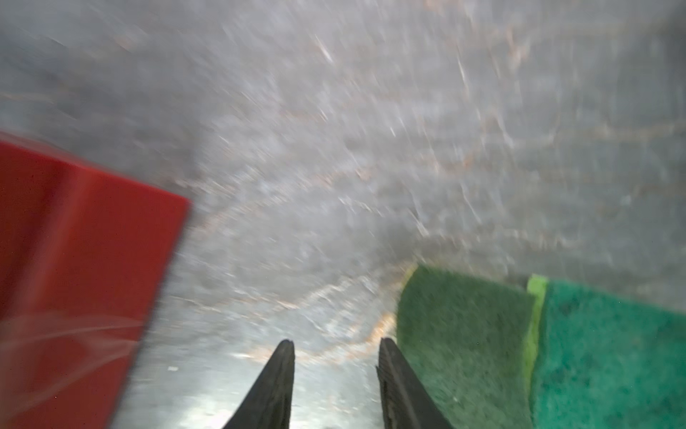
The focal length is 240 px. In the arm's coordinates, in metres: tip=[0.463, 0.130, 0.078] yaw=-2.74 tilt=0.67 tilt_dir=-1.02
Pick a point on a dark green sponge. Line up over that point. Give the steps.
Dark green sponge: at (463, 317)
Spot straight below the gripper: (349, 317)
Error right in the image ≈ 0.064 m
Error up in the image ≈ 0.005 m
Image right, in the arm's axes = (cos(yaw), sin(yaw)) = (cos(-2.74), sin(-2.74)) = (-0.920, -0.391)
Image up, in the arm's axes = (-sin(yaw), cos(yaw)) = (0.391, -0.920)
Move = error right × image right + error up × image up = 0.064 × (-0.920, -0.391) + 0.005 × (0.391, -0.920) = (-0.057, -0.030) m
Target = tip + move = (0.463, 0.130) + (-0.057, -0.030) = (0.406, 0.100) m
Length of the move = √((-0.057)² + (-0.030)²) = 0.064 m
Lined up before moving (within 0.02 m)? 0.064 ≥ 0.02, so no
